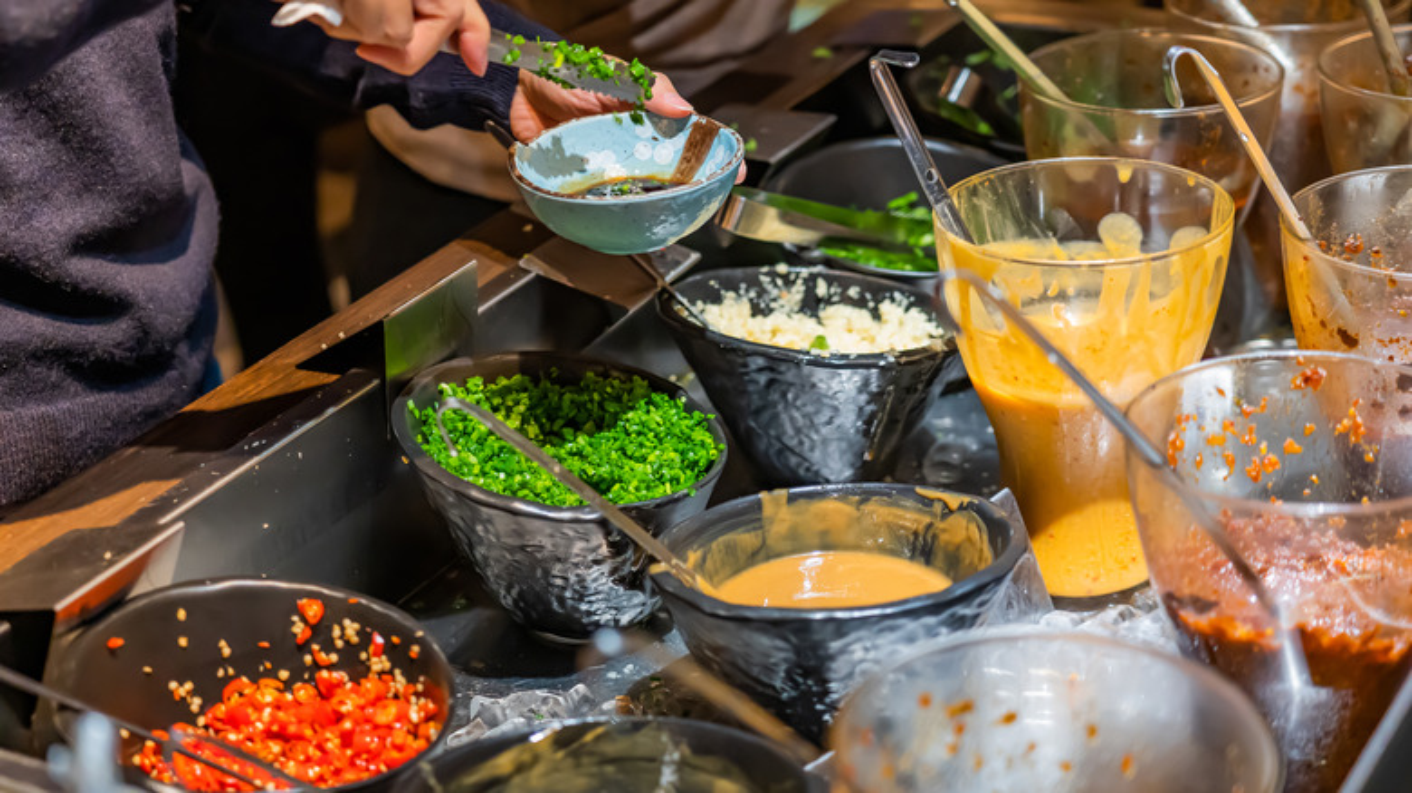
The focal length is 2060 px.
Need the closer of the white minced garlic at (824,324) and the black ceramic bowl at (833,636) to the camera.
=> The black ceramic bowl
Tell me how long the white minced garlic at (824,324) is, end to end.
=> 16 cm
What size is the black ceramic bowl at (833,636) along its longest edge?
=> 17 cm
What's the span of the green herb garnish at (576,437) along its longest direction?
=> 17 cm
